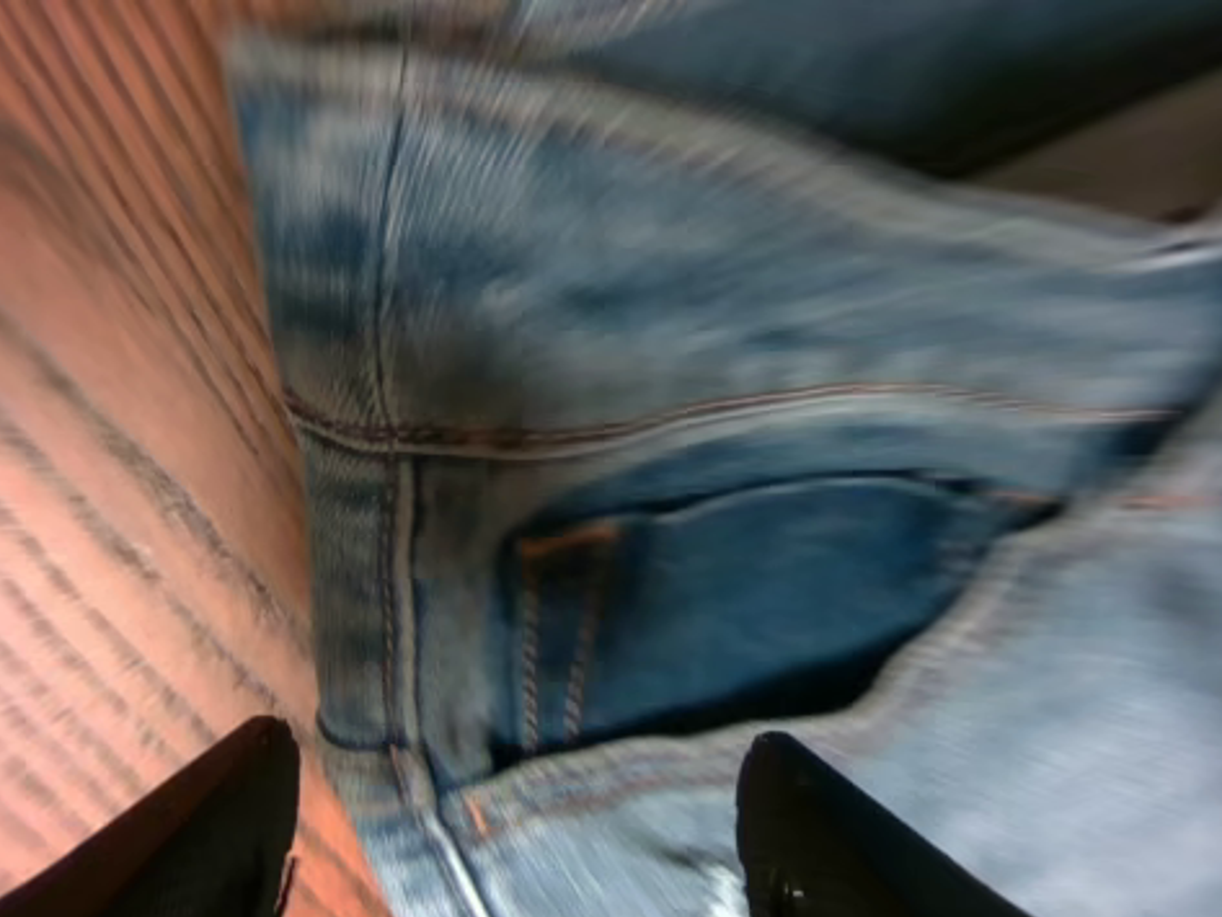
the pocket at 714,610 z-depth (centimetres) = 11.8
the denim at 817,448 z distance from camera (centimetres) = 11.1
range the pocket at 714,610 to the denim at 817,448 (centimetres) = 2.7
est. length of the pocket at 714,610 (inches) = 2.7
